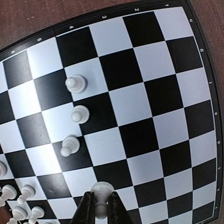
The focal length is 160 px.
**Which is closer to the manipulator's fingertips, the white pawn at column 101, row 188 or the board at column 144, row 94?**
white pawn

